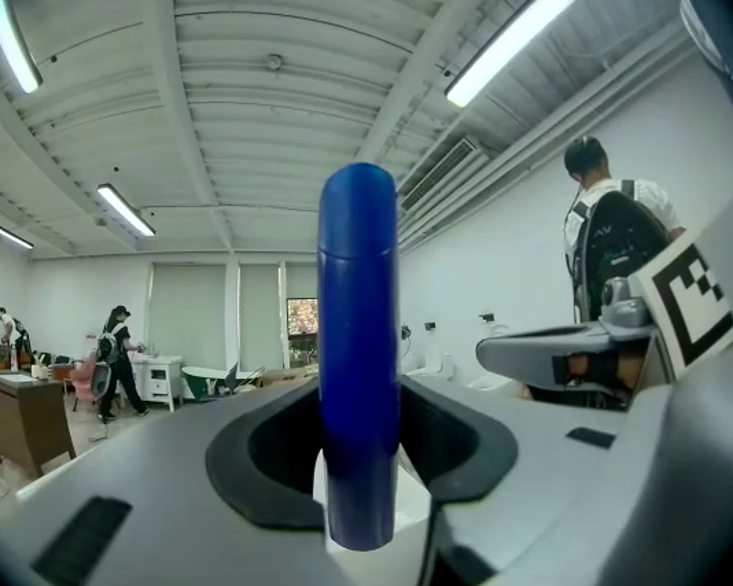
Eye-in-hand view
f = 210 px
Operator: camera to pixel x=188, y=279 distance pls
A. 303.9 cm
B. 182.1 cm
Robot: A. 303.9 cm
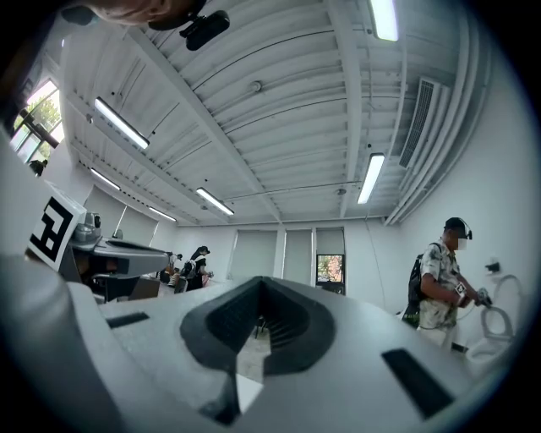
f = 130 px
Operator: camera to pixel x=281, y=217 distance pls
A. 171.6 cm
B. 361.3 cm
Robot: B. 361.3 cm
